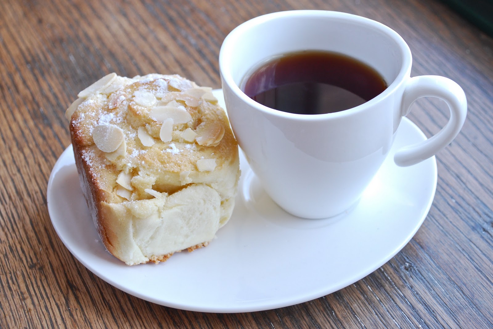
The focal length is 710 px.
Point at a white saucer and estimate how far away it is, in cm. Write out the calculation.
Location: (260, 241)
Opposite edges: (80, 259), (420, 223)
Size in pixels = √((420 − 80)² + (259 − 223)²) = 342 px
Physical size ≈ 14.6 cm
Distance from the camera = focal length × physical size / size in pixels = 710 × 14.6 / 342 = 30.3 cm
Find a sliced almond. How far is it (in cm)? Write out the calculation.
Location: (170, 113)
Opposite edges: (149, 111), (191, 116)
Size in pixels = √((191 − 149)² + (116 − 111)²) = 42 px
Physical size ≈ 1.8 cm
Distance from the camera = focal length × physical size / size in pixels = 710 × 1.8 / 42 = 30.4 cm
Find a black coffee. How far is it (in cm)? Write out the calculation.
Location: (313, 82)
Opposite edges: (243, 85), (384, 81)
Size in pixels = √((384 − 243)² + (85 − 81)²) = 141 px
Physical size ≈ 6.3 cm
Distance from the camera = focal length × physical size / size in pixels = 710 × 6.3 / 141 = 31.7 cm
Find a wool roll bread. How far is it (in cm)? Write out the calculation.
Location: (154, 163)
Opposite edges: (126, 77), (181, 249)
Size in pixels = √((181 − 126)² + (249 − 77)²) = 181 px
Physical size ≈ 7.6 cm
Distance from the camera = focal length × physical size / size in pixels = 710 × 7.6 / 181 = 29.8 cm
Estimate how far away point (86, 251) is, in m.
0.300
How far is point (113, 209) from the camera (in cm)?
28.4
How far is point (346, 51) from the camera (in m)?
0.321
